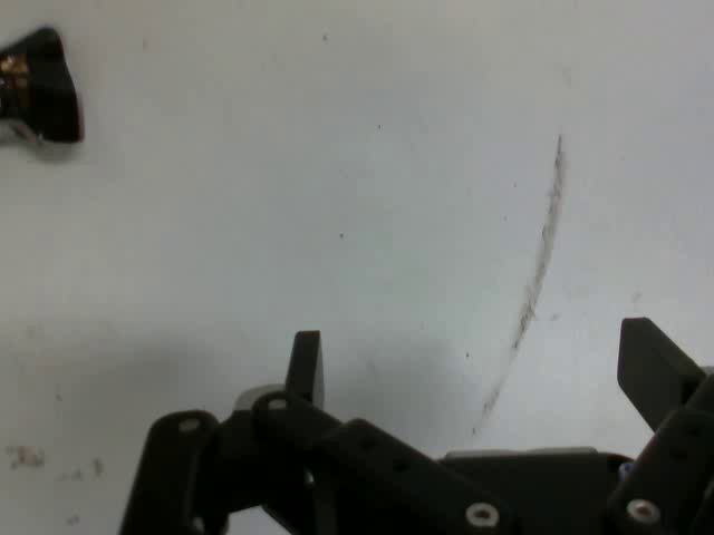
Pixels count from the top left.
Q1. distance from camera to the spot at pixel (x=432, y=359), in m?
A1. 0.318 m

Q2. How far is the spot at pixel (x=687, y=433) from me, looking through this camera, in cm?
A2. 11.4 cm

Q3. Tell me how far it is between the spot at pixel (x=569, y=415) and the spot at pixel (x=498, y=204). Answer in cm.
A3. 10.9 cm

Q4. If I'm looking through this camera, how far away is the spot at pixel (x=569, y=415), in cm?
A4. 32.9 cm

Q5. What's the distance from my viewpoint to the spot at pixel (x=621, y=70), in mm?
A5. 313 mm

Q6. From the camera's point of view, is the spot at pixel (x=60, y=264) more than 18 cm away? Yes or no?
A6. yes

